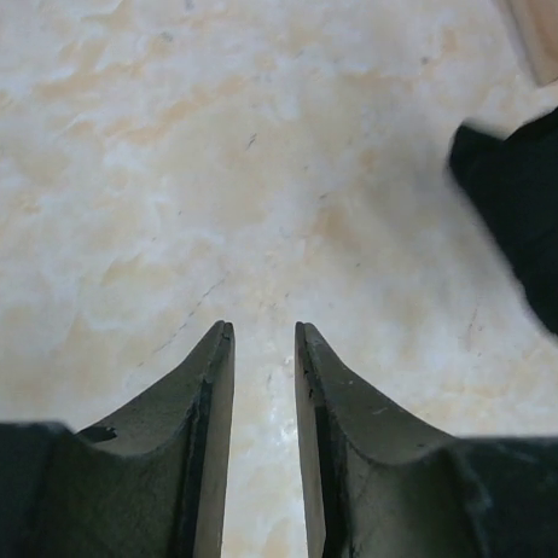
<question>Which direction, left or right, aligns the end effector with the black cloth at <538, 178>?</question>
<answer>right</answer>
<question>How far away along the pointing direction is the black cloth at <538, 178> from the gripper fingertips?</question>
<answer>0.083 metres</answer>
